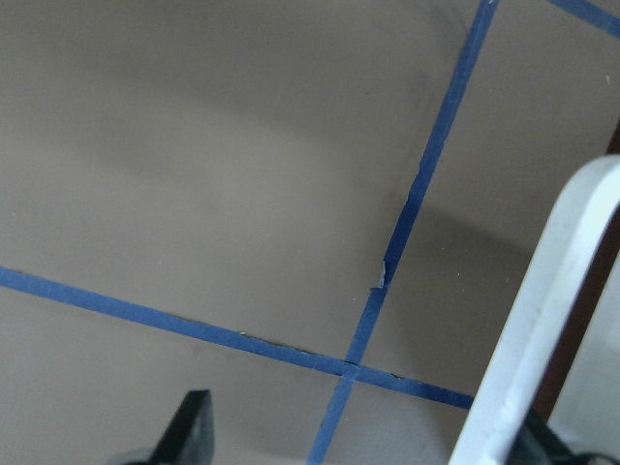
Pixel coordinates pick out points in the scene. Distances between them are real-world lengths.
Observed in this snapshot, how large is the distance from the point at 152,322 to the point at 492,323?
20.6 cm

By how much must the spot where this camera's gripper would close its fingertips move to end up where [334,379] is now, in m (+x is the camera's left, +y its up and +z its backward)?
(-0.001, -0.031, -0.114)

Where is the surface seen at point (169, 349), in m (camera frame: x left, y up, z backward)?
(0.083, -0.068, -0.253)

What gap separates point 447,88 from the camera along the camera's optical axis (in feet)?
0.82

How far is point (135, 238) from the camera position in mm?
239

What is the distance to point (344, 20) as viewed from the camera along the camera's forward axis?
23.6cm

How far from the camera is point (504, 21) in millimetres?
250

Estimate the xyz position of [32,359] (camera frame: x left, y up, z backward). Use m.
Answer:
(0.154, -0.071, -0.242)

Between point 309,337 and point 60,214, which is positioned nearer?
point 60,214

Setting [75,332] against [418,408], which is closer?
[75,332]

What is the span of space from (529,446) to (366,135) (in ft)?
0.57

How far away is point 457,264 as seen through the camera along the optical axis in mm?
273

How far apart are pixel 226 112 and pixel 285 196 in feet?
0.18

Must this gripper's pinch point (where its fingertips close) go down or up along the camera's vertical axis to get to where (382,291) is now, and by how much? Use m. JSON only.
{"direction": "up", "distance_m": 0.023}

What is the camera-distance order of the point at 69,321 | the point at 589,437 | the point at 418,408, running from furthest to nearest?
1. the point at 418,408
2. the point at 69,321
3. the point at 589,437

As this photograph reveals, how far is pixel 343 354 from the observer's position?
27.1cm

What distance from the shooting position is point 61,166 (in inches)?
8.93

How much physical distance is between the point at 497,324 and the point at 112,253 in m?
0.23

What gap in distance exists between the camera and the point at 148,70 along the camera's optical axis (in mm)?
225

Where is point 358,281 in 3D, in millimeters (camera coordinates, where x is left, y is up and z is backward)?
(-26, -31, -264)

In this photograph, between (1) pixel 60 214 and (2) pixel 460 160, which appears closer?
(1) pixel 60 214

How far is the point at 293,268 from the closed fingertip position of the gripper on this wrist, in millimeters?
107

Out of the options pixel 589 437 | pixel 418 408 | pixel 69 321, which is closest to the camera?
pixel 589 437

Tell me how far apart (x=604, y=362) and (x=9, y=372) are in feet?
1.01

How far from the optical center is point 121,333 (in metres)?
0.25

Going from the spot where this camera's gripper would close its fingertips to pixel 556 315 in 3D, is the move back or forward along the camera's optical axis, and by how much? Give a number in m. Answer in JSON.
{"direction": "back", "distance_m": 0.034}

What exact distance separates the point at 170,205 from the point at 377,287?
0.13 meters
